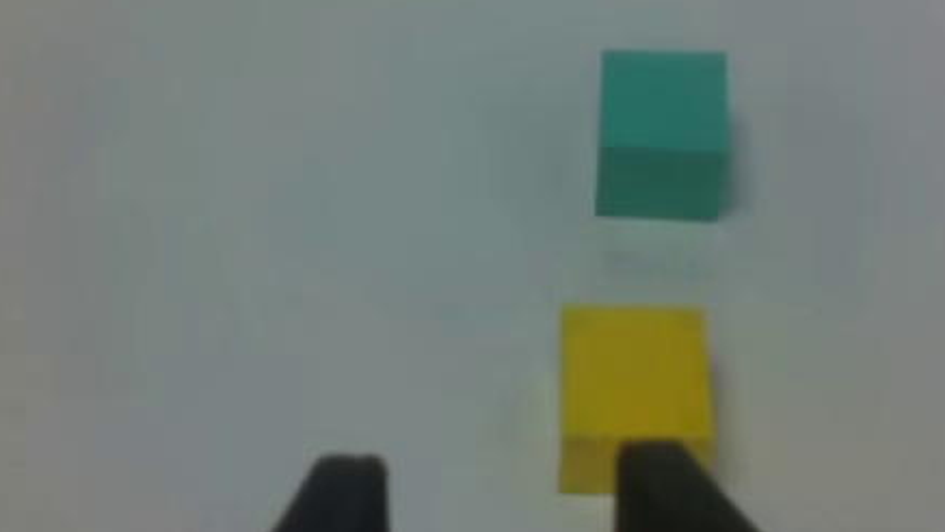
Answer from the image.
- For a person standing where the camera is and facing the same way, which hand, right or left, is farther from the teal cube @ (662, 130)?
[A] left
[B] right
- [A]
- Compared with the teal cube @ (662, 130), does the yellow cube @ (636, 388) have more room between it and the photo's bottom edge?
[A] yes
[B] no
- [B]
- In a NumPy image array indexed as img[row, col] with row 0 at the top, is the row index of the yellow cube @ (636, 388) larger than that of the teal cube @ (662, 130)?
[A] yes
[B] no
- [A]
